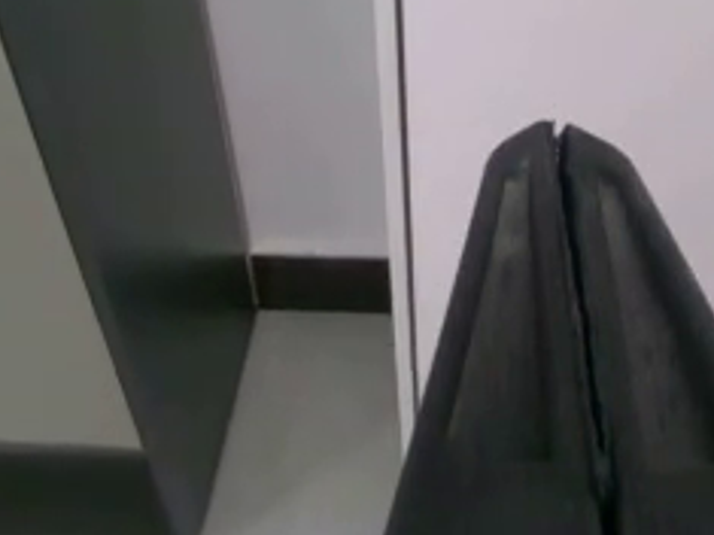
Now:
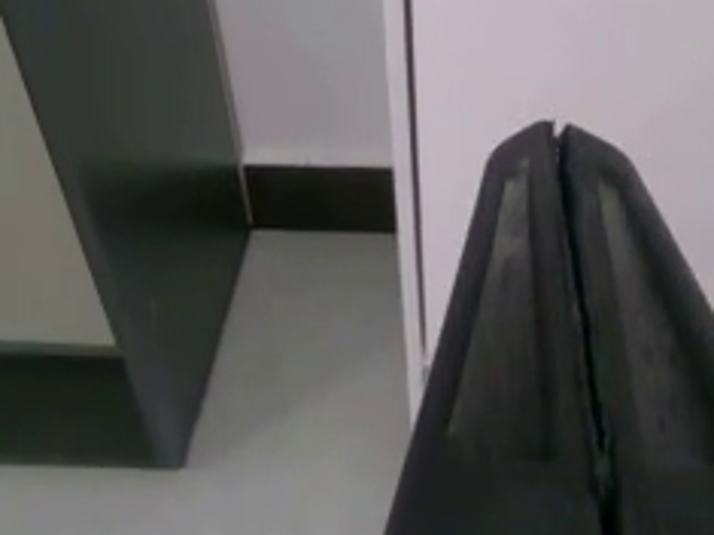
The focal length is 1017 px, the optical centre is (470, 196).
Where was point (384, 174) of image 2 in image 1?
[381, 263]
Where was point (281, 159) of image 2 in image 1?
[286, 250]
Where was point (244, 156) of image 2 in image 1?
[252, 246]
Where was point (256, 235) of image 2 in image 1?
[261, 317]
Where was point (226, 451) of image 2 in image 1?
[236, 530]
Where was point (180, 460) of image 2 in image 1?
out of view
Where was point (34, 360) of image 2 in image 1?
[67, 459]
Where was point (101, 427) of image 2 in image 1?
[125, 514]
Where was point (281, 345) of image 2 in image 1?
[285, 426]
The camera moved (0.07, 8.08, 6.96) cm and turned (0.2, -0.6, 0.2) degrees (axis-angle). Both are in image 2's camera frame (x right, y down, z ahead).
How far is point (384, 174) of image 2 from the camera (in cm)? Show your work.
Match in image 1: (381, 263)
Lens distortion: small
Corrected for the turn = (381, 263) rotated by (-0.2, 0.6, -0.2) degrees = (392, 267)
Parallax in y = 267 - 174 = 93 px
Pixels from centre = 267 - 196 = 71 px
Depth = (focal length * move down - pixels from centre * move ahead) / parallax = (1017 * 8.08 - 71 * 6.96) / 93 = (8217.36 - 494.16) / 93 = 7723.2 / 93 = 83.0 cm
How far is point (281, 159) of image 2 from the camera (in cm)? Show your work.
Match in image 1: (286, 250)
Lens distortion: small
Corrected for the turn = (286, 250) rotated by (-0.2, 0.6, -0.2) degrees = (297, 254)
Parallax in y = 254 - 159 = 95 px
Pixels from centre = 254 - 196 = 58 px
Depth = (focal length * move down - pixels from centre * move ahead) / parallax = (1017 * 8.08 - 58 * 6.96) / 95 = (8217.36 - 403.68) / 95 = 7813.68 / 95 = 82.2 cm
